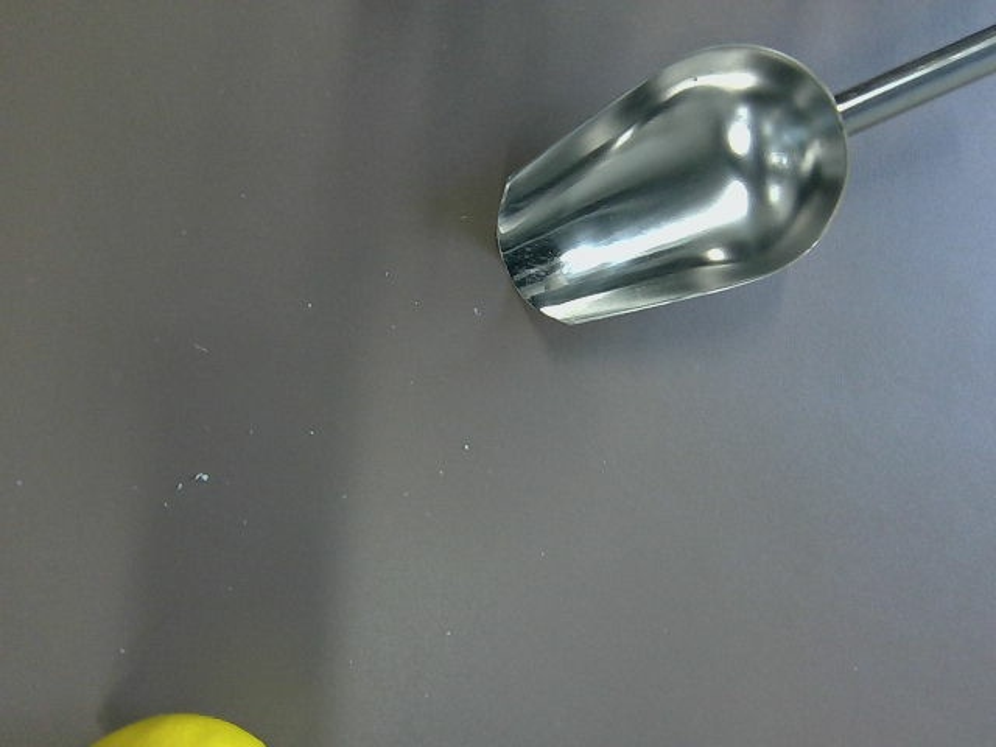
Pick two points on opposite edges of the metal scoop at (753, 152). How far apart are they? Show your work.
True size ≈ 9.4 cm
Edge pixels: (706, 50), (801, 255)
Size in the image = sqrt((801 - 706)^2 + (255 - 50)^2) = 226 px
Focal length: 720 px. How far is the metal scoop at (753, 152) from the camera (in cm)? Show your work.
Depth = focal length * true size / size in the image = 720 * 9.4 / 226 = 29.9 cm
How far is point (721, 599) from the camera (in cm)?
34.6
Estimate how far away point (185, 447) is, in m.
0.324
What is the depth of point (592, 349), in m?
0.337
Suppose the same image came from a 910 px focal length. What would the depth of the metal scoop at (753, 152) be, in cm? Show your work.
Depth = focal length * true size / size in the image = 910 * 9.4 / 226 = 37.8 cm
